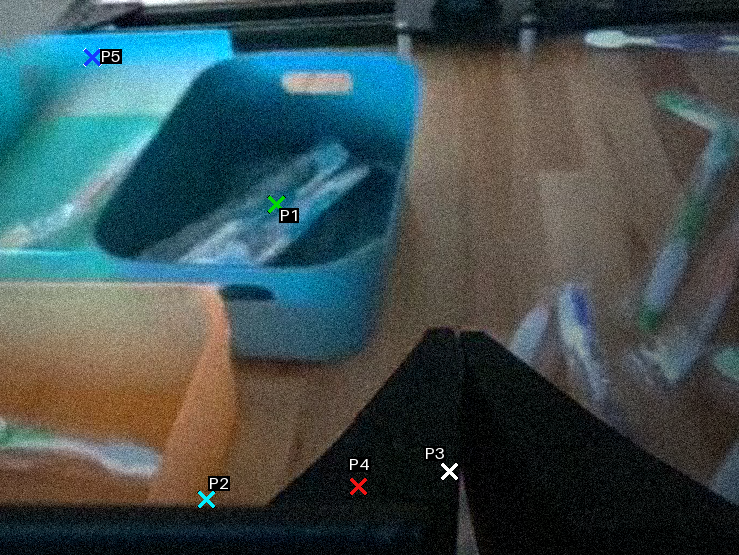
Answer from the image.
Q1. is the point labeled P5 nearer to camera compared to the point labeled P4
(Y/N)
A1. N

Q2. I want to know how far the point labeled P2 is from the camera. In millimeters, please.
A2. About 312 mm from the camera.

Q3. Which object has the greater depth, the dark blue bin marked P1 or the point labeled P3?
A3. The dark blue bin marked P1 is the more distant one.

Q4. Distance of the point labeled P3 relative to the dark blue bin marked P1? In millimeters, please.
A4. My estimate is 361 mm.

